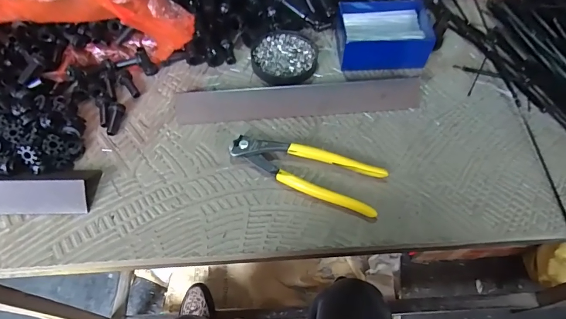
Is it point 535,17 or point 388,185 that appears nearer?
point 388,185

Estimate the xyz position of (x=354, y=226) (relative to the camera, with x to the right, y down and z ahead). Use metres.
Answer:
(0.069, 0.066, 0.350)

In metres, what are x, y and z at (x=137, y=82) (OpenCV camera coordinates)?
(-0.184, -0.096, 0.455)

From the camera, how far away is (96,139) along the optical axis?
0.408 m

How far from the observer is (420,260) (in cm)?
113.9

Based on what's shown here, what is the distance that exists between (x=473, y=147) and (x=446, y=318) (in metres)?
0.822

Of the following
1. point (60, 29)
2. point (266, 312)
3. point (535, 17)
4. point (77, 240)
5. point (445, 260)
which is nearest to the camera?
point (77, 240)

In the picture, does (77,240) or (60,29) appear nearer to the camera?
(77,240)

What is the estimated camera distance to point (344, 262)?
3.614 ft

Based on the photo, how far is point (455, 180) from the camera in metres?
0.381

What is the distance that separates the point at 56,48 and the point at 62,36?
1.8 centimetres

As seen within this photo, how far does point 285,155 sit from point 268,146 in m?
0.022

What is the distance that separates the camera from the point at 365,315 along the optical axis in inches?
20.06

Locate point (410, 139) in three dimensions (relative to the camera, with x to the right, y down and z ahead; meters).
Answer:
(0.145, -0.022, 0.411)

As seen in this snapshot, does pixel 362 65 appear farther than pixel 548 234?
Yes

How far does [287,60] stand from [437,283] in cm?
96.3

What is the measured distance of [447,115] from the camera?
0.431m

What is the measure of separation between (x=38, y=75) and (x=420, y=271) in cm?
110.8

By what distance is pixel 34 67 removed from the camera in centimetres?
41.8

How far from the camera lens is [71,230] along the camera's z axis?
35.1 centimetres

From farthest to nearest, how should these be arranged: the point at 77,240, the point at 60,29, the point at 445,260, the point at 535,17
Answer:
the point at 445,260 → the point at 535,17 → the point at 60,29 → the point at 77,240

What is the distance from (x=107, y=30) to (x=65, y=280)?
969mm

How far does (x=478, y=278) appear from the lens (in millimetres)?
1112
